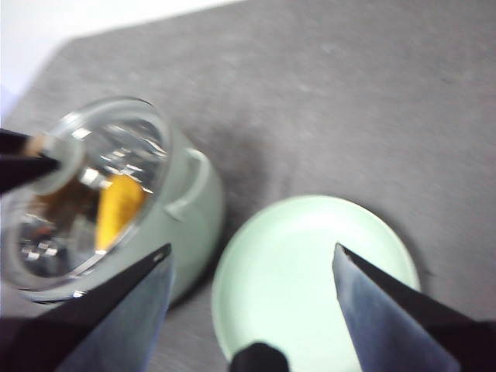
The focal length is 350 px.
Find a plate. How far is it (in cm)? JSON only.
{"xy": [274, 298], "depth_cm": 36.5}
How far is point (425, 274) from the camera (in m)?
0.326
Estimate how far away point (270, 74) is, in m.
0.578
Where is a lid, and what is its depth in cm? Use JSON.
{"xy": [76, 213], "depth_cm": 45.7}
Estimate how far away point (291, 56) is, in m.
0.581
